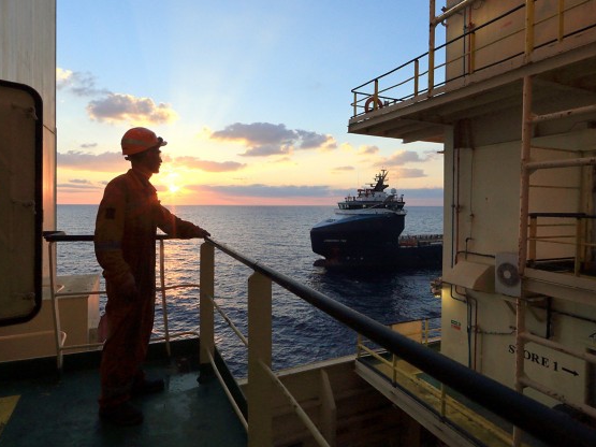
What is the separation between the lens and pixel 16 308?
7.84ft

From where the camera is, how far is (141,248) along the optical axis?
302 cm

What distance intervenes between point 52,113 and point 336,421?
12217 millimetres

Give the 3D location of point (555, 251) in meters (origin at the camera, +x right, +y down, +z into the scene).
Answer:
(5.24, 0.58, 7.88)

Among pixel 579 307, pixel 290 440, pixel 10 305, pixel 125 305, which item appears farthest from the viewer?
pixel 290 440

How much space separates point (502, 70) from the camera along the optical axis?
21.8 ft

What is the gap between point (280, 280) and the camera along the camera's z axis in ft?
5.70

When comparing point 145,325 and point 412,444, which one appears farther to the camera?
point 412,444

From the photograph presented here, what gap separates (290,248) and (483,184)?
2514 inches

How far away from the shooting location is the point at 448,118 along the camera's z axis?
939cm

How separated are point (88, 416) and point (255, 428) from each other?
5.85ft

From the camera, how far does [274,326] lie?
89.9ft

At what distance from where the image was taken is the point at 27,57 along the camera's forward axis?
8209 mm

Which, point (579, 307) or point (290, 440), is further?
point (290, 440)

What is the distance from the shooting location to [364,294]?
34723mm

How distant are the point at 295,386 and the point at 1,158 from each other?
981 centimetres

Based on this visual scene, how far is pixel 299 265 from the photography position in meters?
51.8

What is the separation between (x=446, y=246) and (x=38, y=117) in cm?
941

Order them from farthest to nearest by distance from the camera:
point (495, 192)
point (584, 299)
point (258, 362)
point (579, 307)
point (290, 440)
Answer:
point (290, 440), point (495, 192), point (579, 307), point (584, 299), point (258, 362)

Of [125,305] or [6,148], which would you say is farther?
[125,305]

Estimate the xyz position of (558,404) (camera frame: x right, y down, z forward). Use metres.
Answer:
(5.40, 3.75, 8.01)

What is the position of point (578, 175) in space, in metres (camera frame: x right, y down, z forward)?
(5.29, -0.90, 7.32)

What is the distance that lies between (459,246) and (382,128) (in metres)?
3.88
